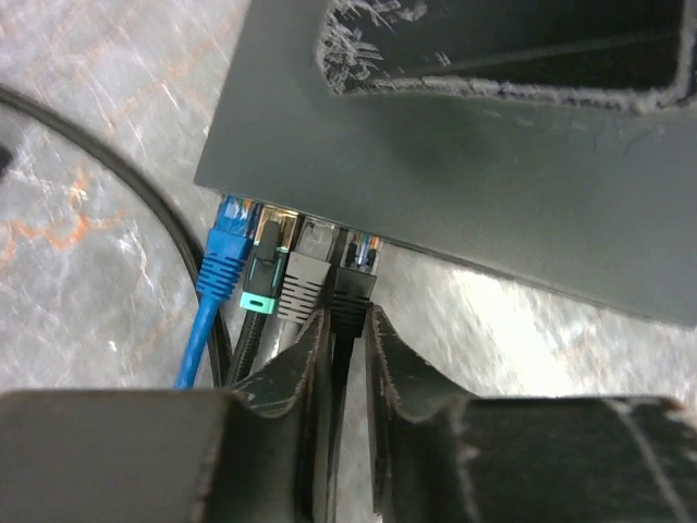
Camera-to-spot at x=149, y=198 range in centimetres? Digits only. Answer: 15.5
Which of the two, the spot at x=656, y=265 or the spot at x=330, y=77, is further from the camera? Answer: spot at x=656, y=265
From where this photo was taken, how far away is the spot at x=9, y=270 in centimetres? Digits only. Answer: 16.1
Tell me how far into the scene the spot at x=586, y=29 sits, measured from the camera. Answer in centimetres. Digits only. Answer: 6.6
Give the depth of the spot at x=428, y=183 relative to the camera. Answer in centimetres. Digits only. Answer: 13.5
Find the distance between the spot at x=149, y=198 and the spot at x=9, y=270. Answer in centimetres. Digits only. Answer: 6.3
